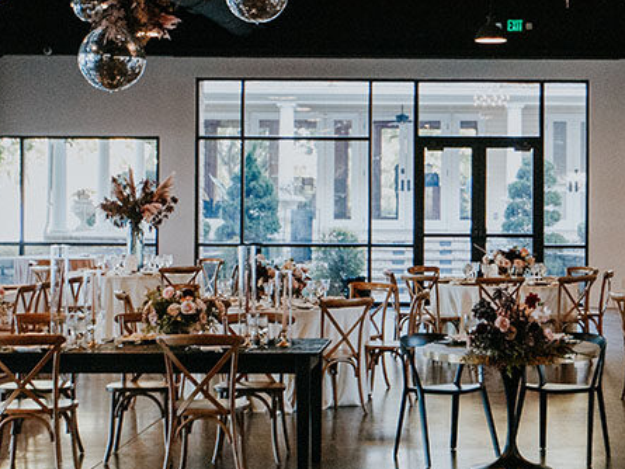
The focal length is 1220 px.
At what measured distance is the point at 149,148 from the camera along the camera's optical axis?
60.0ft

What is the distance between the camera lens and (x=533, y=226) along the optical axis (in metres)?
17.6

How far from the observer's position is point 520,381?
711 centimetres

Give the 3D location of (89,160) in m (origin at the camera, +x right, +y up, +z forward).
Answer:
(-3.19, 1.08, 18.40)

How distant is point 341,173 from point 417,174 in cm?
112

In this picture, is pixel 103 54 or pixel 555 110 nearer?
pixel 103 54

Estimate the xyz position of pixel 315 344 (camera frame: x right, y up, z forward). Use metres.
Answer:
(0.03, -0.67, 7.62)

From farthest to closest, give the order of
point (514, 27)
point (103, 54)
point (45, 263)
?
point (514, 27) > point (45, 263) > point (103, 54)

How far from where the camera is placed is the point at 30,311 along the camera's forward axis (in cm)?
1256

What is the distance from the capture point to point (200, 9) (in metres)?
15.4

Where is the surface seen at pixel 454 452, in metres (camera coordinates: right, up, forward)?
(0.92, -1.42, 7.97)

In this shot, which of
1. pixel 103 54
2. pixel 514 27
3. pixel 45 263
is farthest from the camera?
pixel 514 27

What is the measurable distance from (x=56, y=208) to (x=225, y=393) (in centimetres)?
1133

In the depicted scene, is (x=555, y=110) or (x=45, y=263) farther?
(x=555, y=110)

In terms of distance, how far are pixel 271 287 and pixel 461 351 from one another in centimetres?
166

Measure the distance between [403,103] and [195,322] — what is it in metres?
10.8

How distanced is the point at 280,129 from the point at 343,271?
2.27m

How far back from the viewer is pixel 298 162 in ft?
59.3

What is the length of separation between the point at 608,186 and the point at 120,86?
1041 centimetres

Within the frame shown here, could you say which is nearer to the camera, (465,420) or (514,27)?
(465,420)

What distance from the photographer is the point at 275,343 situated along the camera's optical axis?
755 centimetres

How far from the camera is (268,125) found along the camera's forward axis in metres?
18.1

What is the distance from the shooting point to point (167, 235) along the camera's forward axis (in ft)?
59.7
